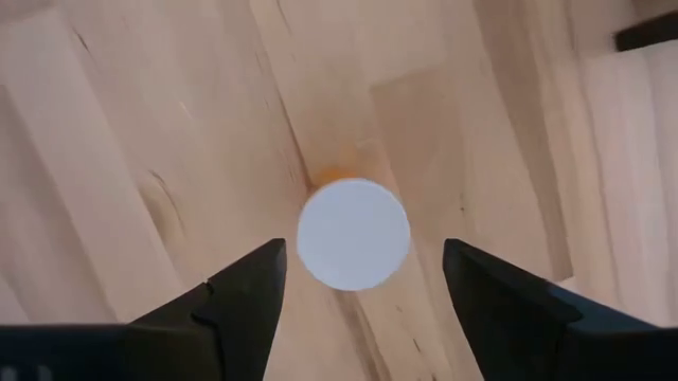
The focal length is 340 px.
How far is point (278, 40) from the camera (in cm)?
18.0
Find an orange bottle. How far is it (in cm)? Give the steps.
Location: (353, 233)
Opposite edges: (297, 234), (409, 234)
Size in the image = 409 − 297 = 112 px
Actual size ≈ 4.5 cm
Distance = focal length × actual size / size in the image = 340 × 4.5 / 112 = 13.7 cm
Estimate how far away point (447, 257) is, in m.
0.105
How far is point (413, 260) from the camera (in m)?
0.210
